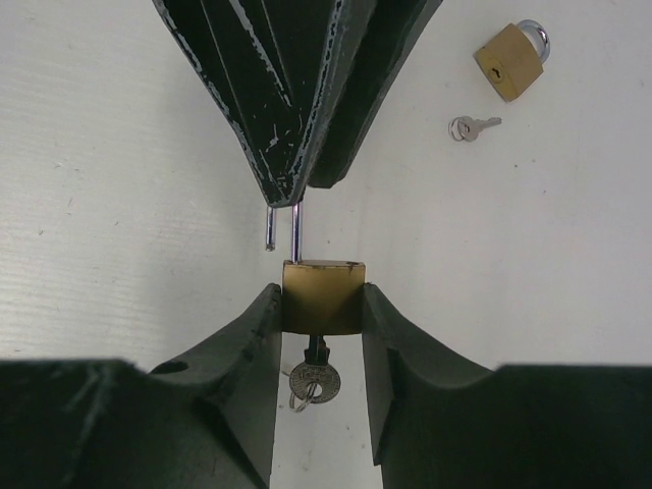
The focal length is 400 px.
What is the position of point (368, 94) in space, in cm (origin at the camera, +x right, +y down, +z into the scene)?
(1.4, -5.2, 13.4)

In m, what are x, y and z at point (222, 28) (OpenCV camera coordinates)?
(-0.031, -0.064, 0.115)

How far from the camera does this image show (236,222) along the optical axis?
240mm

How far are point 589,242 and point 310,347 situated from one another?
304 millimetres

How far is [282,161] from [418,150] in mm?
184

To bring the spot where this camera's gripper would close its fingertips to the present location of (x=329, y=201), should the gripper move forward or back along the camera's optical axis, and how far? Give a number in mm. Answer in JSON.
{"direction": "forward", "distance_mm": 112}

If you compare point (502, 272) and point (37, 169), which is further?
point (502, 272)

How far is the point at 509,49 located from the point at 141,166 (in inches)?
11.01

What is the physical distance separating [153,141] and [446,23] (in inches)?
9.25

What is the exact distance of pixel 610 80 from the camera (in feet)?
1.193

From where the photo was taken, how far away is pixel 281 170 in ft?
0.423

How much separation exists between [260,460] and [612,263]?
1.218ft

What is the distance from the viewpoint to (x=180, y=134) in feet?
0.762

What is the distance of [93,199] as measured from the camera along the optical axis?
0.215m

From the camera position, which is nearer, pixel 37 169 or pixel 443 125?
pixel 37 169

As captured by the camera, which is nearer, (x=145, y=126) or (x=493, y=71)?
(x=145, y=126)

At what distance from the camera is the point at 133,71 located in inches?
8.89

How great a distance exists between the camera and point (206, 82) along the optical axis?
0.120 metres

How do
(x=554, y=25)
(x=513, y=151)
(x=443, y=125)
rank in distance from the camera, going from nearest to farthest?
1. (x=443, y=125)
2. (x=513, y=151)
3. (x=554, y=25)

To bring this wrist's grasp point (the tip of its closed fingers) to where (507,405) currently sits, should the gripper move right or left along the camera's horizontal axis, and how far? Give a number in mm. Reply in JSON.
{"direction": "right", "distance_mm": 20}

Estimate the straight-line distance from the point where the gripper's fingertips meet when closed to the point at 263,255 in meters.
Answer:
0.103

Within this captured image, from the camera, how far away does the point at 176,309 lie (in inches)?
8.87

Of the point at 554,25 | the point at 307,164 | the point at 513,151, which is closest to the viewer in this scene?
the point at 307,164

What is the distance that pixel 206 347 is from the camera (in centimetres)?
8.8

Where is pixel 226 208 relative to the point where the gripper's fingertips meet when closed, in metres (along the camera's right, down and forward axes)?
(-0.059, -0.041, 0.089)

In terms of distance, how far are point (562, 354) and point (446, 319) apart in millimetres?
118

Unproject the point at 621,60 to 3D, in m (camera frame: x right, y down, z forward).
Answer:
(0.278, -0.176, 0.371)
